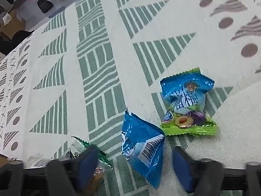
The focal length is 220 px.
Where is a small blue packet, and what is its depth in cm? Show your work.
Location: (143, 150)
Edges: (121, 147), (163, 151)
Span in pixels = √((163 - 121)² + (151 - 147)²) = 42 px
Physical span ≈ 3.1 cm
Distance from the camera = focal length × physical span / span in pixels = 220 × 3.1 / 42 = 16.2 cm
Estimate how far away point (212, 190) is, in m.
0.069
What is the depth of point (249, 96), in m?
0.170
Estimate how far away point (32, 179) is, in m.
0.082
